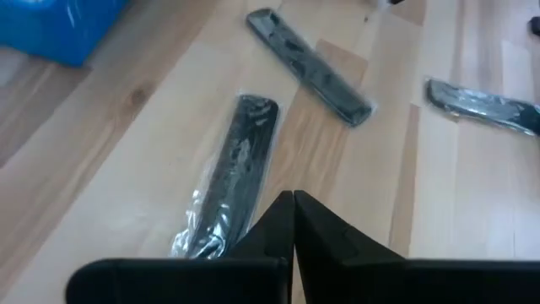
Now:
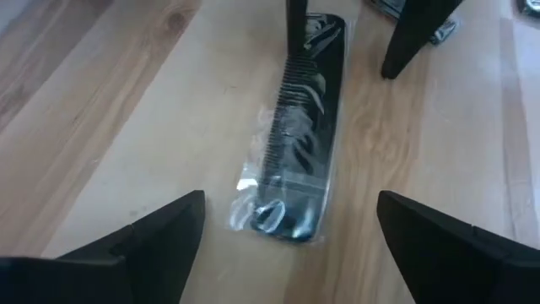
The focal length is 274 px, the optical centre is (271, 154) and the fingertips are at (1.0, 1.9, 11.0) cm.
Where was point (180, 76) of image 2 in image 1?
[136, 150]
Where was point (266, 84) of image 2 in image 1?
[206, 160]
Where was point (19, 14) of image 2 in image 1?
[6, 83]
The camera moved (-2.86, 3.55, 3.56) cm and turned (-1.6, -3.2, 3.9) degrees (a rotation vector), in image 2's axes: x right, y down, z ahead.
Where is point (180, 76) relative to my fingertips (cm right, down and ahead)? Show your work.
In image 1: (136, 150)
Lens distortion: small
Without the rotation = (136, 150) rotated by (1.6, 3.2, -3.9) degrees = (154, 151)
Disparity in y = 151 - 76 = 75 px
Pixels from centre = 151 - 154 = -3 px
Depth = (focal length * move down - pixels from centre * move ahead) / disparity = (274 * 3.55 - (-3) * 3.56) / 75 = (972.7 - (-10.68)) / 75 = 983.38 / 75 = 13.1 cm
Right of the camera = (x - centre x) * depth / focal length = (180 - 271) * 13.1 / 274 = -4.4 cm
Down from the camera = (y - centre y) * depth / focal length = (76 - 154) * 13.1 / 274 = -3.7 cm
From the fingertips = (right, down, depth) - fingertips = (-4.4, -3.7, 13.1) - (1.0, 1.9, 11.0) = (-5.4, -5.6, 2.1) cm
Is that point where the fingertips would close? no
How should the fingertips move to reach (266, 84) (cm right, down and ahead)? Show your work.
In image 1: (206, 160)
Lens distortion: small
Without the rotation = (206, 160) rotated by (1.6, 3.2, -3.9) degrees = (222, 156)
Disparity in y = 156 - 84 = 72 px
Pixels from centre = 156 - 154 = 2 px
Depth = (focal length * move down - pixels from centre * move ahead) / disparity = (274 * 3.55 - 2 * 3.56) / 72 = (972.7 - 7.12) / 72 = 965.58 / 72 = 13.4 cm
Right of the camera = (x - centre x) * depth / focal length = (266 - 271) * 13.4 / 274 = -0.2 cm
Down from the camera = (y - centre y) * depth / focal length = (84 - 154) * 13.4 / 274 = -3.4 cm
From the fingertips = (right, down, depth) - fingertips = (-0.2, -3.4, 13.4) - (1.0, 1.9, 11.0) = (-1.2, -5.3, 2.4) cm
Is that point where the fingertips would close? no
